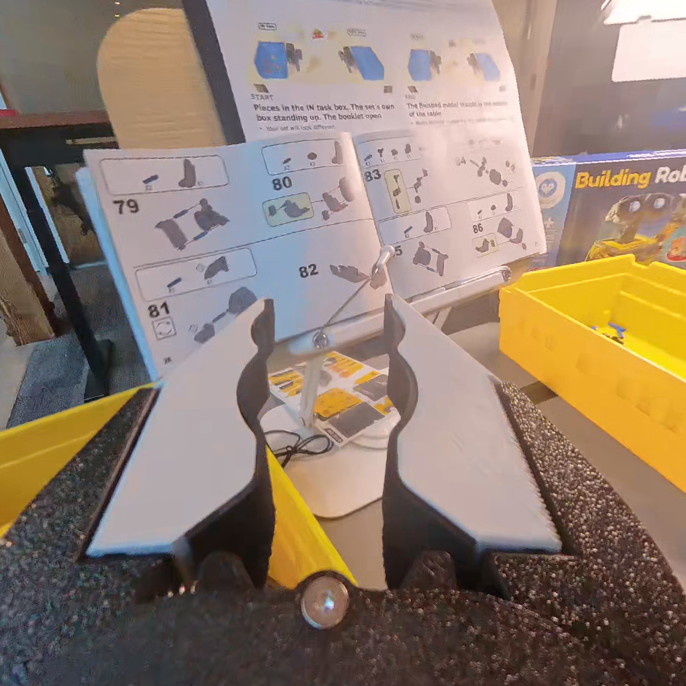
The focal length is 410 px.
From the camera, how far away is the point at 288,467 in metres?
0.389

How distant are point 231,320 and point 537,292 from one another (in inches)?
16.87

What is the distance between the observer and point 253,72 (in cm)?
27.0

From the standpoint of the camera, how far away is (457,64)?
0.355 m

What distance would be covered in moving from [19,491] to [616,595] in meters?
0.398

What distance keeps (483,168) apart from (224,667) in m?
0.395

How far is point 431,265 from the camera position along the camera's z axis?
0.328m

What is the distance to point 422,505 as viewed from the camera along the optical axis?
0.227 ft

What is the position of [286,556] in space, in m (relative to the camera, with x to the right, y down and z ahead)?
(-0.037, 0.140, 0.265)

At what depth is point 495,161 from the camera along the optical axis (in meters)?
0.370

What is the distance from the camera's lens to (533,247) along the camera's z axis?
1.286 ft

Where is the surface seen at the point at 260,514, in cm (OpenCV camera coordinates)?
(-1.5, 3.1, 7.2)

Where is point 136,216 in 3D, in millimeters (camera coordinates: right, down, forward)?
(-115, -70, 226)

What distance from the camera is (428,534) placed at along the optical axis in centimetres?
7.0

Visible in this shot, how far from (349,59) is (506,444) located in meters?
0.325

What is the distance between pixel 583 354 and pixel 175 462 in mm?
430

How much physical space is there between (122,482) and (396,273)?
0.269 meters

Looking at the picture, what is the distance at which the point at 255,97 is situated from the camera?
27.0 cm
